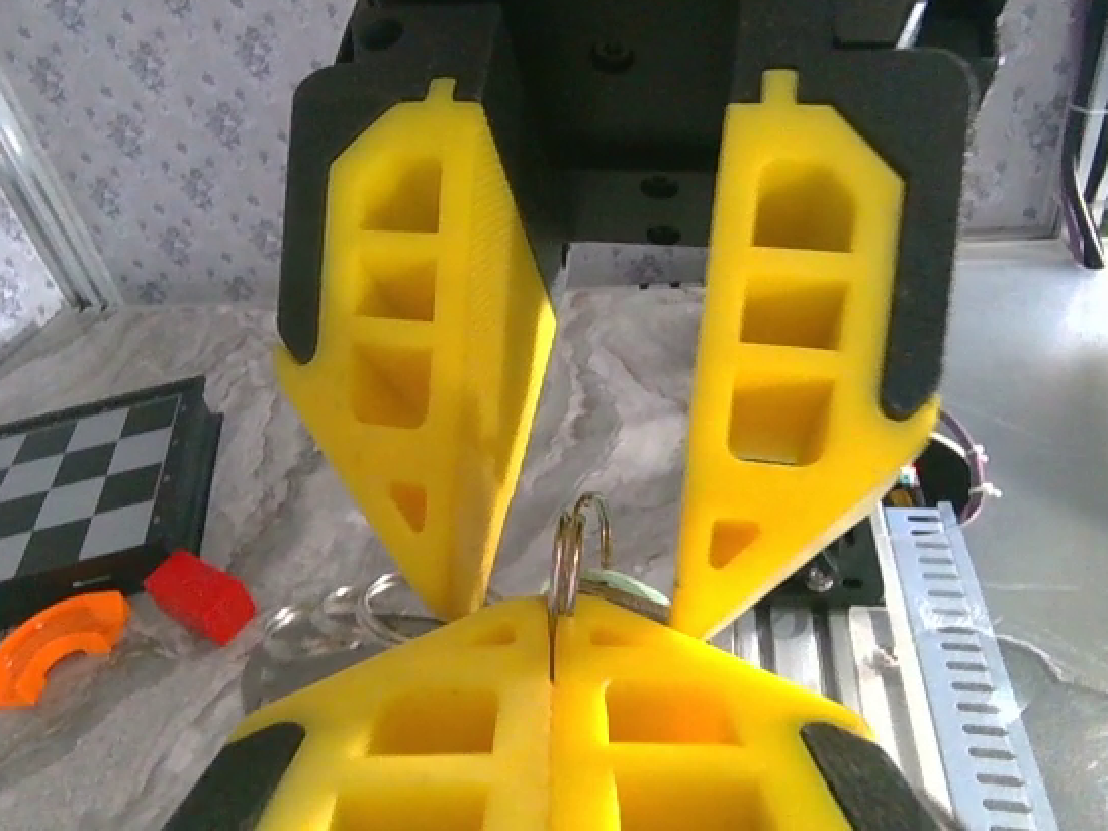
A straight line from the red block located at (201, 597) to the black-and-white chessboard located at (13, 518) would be 17 cm long.
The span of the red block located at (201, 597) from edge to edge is 3 cm.
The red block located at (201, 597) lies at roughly 47 cm from the camera.
